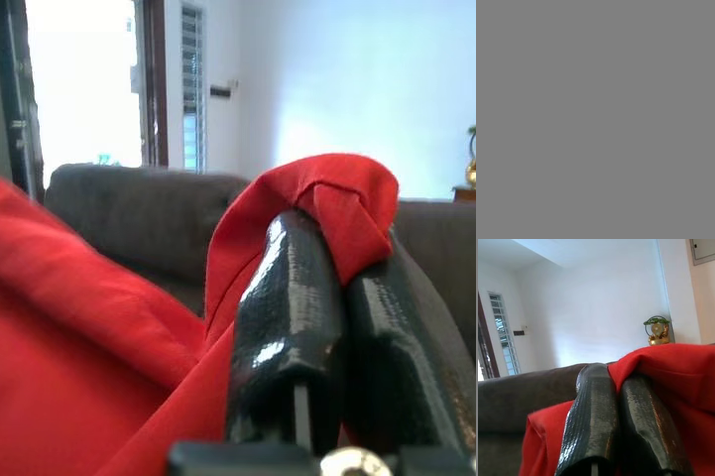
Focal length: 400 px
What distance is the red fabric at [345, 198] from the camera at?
2.5 inches

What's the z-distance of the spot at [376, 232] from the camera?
2.5 inches

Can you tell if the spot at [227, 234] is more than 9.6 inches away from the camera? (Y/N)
N

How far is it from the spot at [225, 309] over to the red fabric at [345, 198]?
2.3 inches

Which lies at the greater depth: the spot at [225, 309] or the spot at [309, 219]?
the spot at [225, 309]

